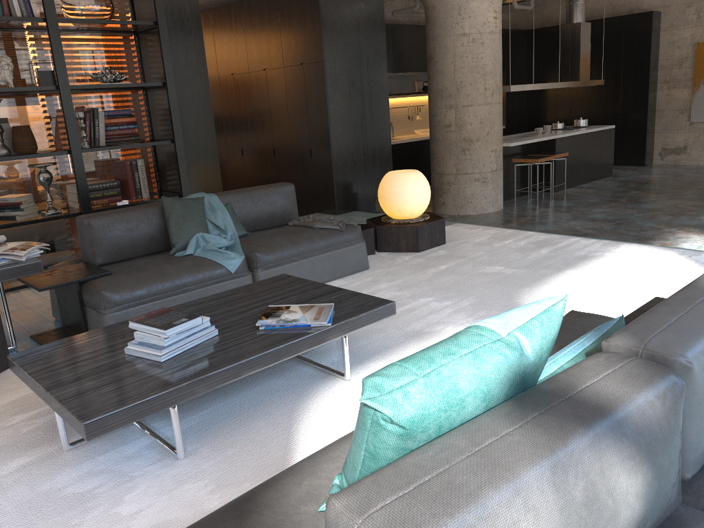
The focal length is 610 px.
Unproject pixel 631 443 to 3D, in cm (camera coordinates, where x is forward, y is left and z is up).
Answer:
(113, -52, -33)

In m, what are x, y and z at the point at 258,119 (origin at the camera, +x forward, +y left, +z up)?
(7.82, 1.20, 1.85)

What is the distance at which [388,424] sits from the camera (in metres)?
1.10

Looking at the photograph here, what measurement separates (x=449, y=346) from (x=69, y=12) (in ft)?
17.1

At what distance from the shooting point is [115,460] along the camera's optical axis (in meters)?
2.31

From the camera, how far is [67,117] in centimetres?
493

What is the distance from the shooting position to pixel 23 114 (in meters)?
5.26

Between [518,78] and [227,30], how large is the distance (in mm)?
8165

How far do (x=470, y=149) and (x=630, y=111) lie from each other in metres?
5.83

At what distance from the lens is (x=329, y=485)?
1.45 metres

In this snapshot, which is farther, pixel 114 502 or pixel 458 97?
pixel 458 97

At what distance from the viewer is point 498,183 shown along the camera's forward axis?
9.02 m

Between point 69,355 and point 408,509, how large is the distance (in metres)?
2.11

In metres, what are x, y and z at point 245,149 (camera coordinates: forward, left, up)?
(8.18, 1.43, 1.54)

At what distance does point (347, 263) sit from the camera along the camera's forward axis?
455 cm

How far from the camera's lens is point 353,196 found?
23.9 feet

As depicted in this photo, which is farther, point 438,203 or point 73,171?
point 438,203

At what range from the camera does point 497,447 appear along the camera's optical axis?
1.03 m

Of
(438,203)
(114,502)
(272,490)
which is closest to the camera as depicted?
(272,490)

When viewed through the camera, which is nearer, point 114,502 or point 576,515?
point 576,515

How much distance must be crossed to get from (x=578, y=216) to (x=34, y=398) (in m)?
7.17

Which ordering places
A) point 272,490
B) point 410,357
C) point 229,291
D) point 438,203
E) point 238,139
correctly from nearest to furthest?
point 410,357, point 272,490, point 229,291, point 238,139, point 438,203

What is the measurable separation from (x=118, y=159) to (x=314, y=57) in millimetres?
2422
